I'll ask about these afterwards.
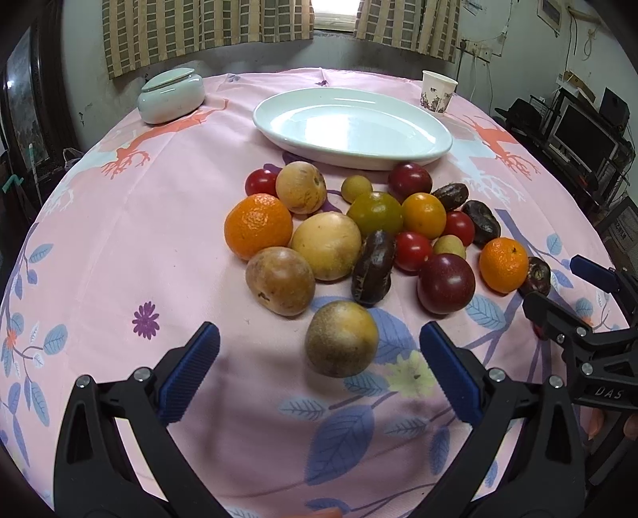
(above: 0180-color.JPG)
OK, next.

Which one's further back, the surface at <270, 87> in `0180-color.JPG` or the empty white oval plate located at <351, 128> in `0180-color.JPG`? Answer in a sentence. As for the surface at <270, 87> in `0180-color.JPG` and the empty white oval plate located at <351, 128> in `0180-color.JPG`, the farther away is the surface at <270, 87> in `0180-color.JPG`.
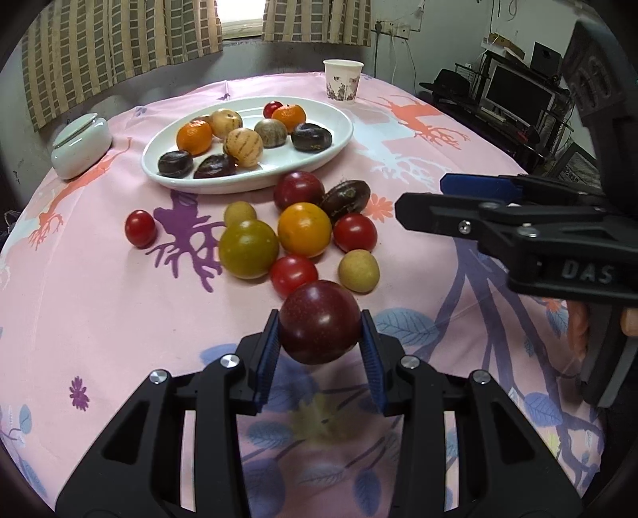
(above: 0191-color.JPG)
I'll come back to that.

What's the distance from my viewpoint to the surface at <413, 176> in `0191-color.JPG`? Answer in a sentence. From the lens, the surface at <413, 176> in `0191-color.JPG` is about 25.1 cm away.
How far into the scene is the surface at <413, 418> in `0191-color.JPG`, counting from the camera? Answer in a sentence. The camera is separated from the surface at <413, 418> in `0191-color.JPG` by 5.0 cm.
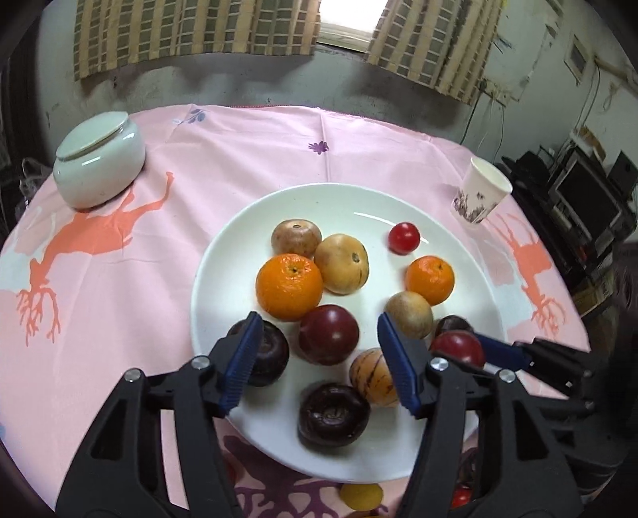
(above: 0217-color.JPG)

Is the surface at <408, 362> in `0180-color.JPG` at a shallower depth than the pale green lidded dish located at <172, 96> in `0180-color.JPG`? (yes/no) yes
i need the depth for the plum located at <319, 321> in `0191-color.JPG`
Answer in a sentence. Seen from the camera, the plum located at <319, 321> in `0191-color.JPG` lies at a depth of 9.6 cm.
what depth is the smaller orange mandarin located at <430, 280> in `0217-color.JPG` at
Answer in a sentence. The smaller orange mandarin located at <430, 280> in `0217-color.JPG` sits 18.5 cm from the camera.
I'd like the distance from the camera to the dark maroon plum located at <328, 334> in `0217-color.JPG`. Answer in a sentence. In camera coordinates, the dark maroon plum located at <328, 334> in `0217-color.JPG` has a depth of 13.6 cm.
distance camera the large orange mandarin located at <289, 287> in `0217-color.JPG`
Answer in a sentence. The large orange mandarin located at <289, 287> in `0217-color.JPG` is at a depth of 15.1 cm.
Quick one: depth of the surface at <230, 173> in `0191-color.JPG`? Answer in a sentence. From where the picture was taken, the surface at <230, 173> in `0191-color.JPG` is about 20.3 cm away.
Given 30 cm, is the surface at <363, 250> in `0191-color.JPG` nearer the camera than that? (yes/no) yes
